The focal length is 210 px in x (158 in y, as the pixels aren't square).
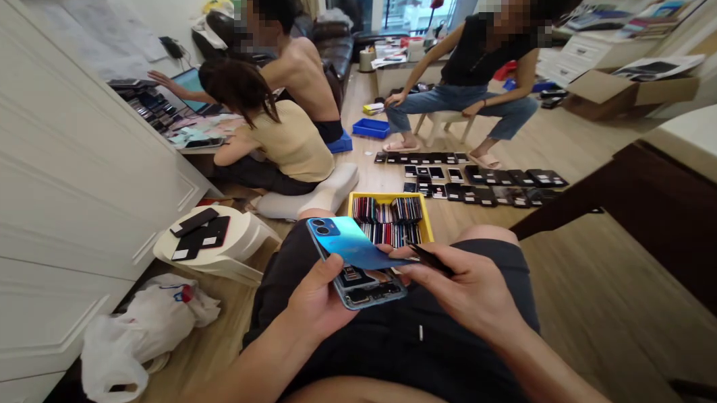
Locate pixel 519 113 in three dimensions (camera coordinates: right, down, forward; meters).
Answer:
(0.819, -0.603, 1.207)

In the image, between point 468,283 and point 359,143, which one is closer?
point 468,283

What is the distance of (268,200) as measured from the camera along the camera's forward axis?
1.071m

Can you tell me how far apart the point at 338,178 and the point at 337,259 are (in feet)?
2.801

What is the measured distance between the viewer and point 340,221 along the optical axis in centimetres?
31.5

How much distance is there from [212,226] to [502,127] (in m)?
1.565

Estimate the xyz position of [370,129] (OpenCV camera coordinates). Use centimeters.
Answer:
(8.5, -71.7, 162.7)

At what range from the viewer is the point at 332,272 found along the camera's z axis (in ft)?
0.669

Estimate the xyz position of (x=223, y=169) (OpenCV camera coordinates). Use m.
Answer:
(-0.633, -0.201, 0.922)

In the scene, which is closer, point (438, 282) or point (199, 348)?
point (438, 282)

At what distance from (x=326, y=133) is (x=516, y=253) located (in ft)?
4.062

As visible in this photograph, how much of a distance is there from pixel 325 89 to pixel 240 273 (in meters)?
1.270

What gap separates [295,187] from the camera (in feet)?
3.297

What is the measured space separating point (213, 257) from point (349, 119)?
5.771ft

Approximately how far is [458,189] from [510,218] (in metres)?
0.310

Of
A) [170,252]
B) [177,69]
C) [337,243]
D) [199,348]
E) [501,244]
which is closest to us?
[337,243]

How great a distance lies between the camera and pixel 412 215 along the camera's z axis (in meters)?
0.990

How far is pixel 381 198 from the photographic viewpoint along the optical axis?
3.570 ft

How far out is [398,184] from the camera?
4.313 ft

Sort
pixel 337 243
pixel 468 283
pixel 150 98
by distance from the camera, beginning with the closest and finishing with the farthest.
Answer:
1. pixel 468 283
2. pixel 337 243
3. pixel 150 98

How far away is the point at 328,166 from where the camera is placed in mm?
1035

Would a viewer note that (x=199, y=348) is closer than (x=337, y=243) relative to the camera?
No

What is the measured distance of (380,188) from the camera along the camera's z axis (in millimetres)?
1303
